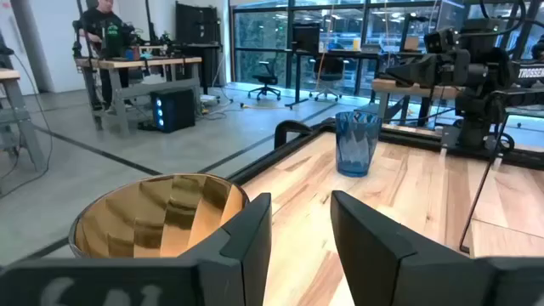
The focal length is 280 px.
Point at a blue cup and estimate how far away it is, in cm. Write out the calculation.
Position in the image: (358, 123)
Edges: (358, 111), (358, 176)
Apparent size = 176 - 111 = 65 px
Actual size ≈ 12.5 cm
Depth = focal length × actual size / apparent size = 280 × 12.5 / 65 = 53.8 cm
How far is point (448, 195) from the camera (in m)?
0.485
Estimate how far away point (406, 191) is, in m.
0.493
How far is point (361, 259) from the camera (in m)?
0.077
